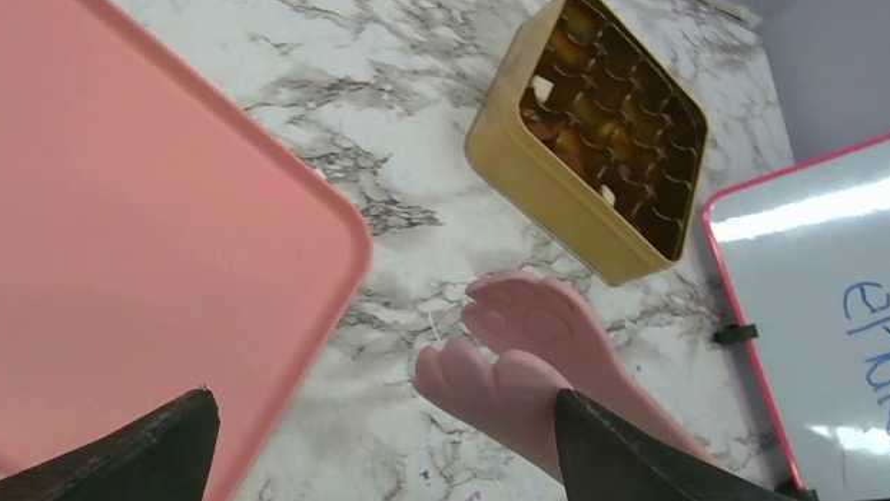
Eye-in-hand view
Looking at this frame, how far are the fingertips from the pink tweezers, in centimetres? Reply in plain English. Estimated at 5.2 cm.
How much lateral travel brings the tool tip in line with the pink tray at x=80, y=254, in centimetres? Reply in plain English. 15.2 cm to the left.
What's the remaining forward stroke to the pink tray at x=80, y=254, in centimetres? Reply in plain English. Estimated 13.7 cm.
